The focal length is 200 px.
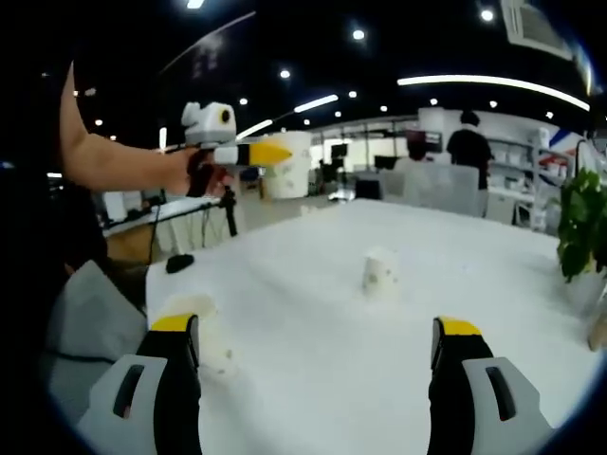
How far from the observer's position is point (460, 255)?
45.2cm

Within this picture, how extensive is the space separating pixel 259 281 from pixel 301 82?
426.5 cm

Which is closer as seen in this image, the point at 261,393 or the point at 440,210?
the point at 261,393

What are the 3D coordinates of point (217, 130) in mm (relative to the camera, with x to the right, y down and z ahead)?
(-139, -146, 242)

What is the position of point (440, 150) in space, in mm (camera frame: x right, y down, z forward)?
(1931, -1218, 2430)

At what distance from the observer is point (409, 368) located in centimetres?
19.1

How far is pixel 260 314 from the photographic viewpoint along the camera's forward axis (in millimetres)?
322

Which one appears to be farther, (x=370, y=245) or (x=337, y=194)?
(x=337, y=194)

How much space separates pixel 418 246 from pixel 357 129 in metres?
5.87

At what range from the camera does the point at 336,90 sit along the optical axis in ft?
12.21

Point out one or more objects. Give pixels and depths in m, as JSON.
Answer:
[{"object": "held cup", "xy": [289, 167], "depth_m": 0.235}, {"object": "tabletop", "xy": [313, 378], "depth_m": 0.198}]

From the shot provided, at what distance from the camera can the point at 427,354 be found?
0.20 meters

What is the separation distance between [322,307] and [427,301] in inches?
7.64

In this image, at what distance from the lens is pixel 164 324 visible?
0.255 feet

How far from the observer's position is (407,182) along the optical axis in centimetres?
106.1

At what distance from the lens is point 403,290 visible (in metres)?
0.35

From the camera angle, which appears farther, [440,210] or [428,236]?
[440,210]

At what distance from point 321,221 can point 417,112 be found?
5.22m
